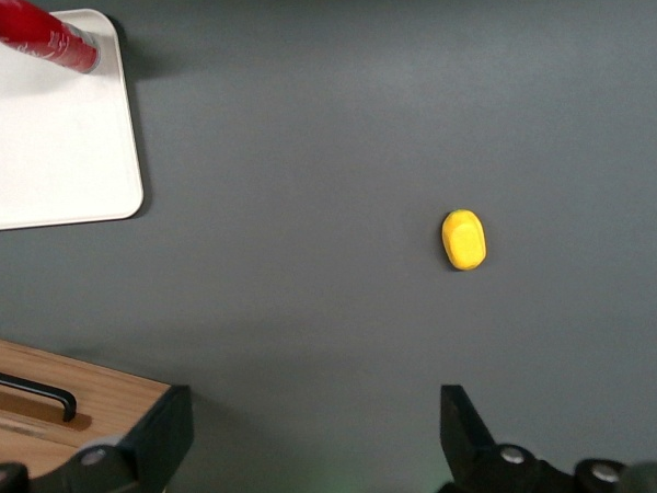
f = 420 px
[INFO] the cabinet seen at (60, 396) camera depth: 50.4 centimeters
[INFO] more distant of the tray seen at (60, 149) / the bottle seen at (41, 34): The tray
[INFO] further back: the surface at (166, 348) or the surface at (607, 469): The surface at (166, 348)
